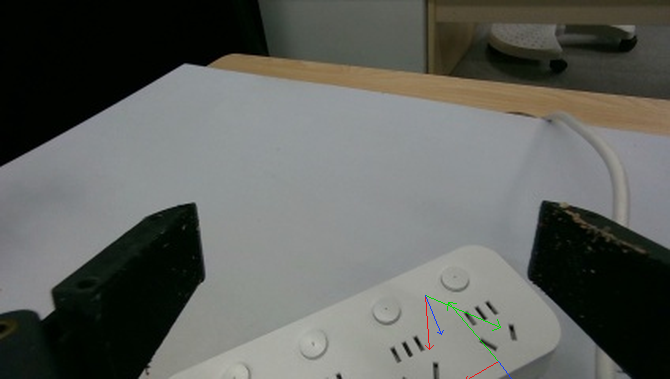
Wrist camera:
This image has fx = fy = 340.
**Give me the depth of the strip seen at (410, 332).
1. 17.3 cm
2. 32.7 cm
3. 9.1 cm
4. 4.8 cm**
1. 17.3 cm

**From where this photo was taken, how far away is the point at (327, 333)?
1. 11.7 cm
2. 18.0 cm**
2. 18.0 cm

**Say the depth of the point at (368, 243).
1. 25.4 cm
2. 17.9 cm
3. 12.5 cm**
1. 25.4 cm

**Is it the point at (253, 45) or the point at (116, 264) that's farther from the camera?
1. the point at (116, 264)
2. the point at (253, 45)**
2. the point at (253, 45)

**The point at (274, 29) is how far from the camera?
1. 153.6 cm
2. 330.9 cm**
1. 153.6 cm

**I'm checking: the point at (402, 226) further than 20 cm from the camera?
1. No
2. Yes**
2. Yes

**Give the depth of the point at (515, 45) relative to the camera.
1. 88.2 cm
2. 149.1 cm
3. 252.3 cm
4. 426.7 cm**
2. 149.1 cm

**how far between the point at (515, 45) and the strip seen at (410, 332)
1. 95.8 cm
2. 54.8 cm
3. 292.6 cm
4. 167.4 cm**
4. 167.4 cm

